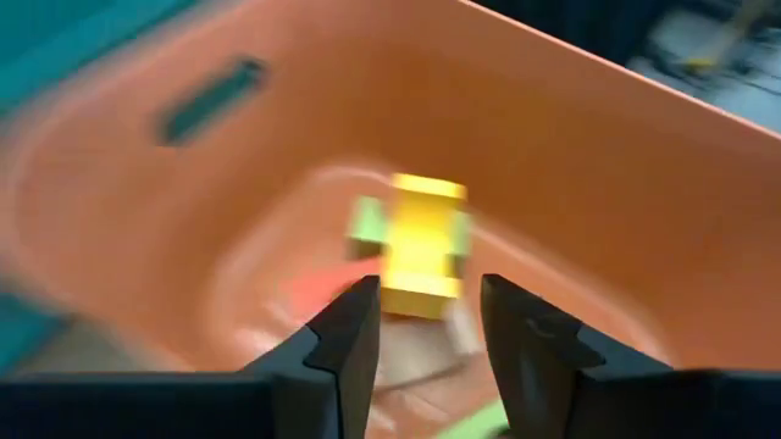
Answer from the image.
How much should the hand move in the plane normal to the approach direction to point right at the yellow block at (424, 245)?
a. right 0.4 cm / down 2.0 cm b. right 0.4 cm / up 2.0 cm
a. right 0.4 cm / down 2.0 cm

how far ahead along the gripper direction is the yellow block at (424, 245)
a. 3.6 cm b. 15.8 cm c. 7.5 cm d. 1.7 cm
c. 7.5 cm

